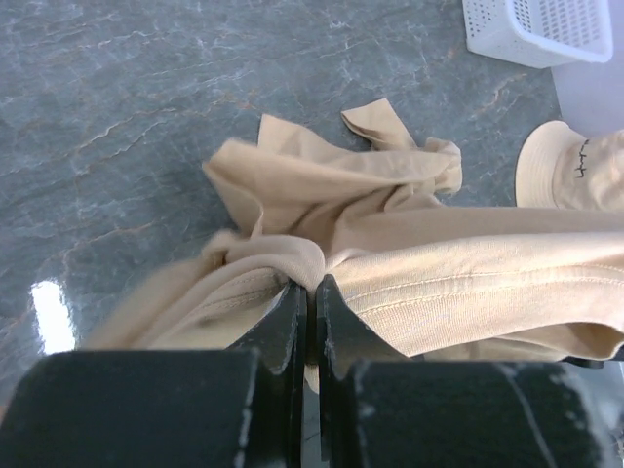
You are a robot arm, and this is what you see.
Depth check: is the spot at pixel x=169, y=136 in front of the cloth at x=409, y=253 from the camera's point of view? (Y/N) N.
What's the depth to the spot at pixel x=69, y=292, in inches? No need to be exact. 13 in.
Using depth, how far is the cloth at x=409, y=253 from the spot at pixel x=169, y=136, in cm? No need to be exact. 32 cm.
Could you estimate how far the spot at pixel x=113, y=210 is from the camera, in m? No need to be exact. 0.36 m.
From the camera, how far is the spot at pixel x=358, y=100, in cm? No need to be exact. 50 cm.
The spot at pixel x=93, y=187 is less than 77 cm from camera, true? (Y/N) Y.
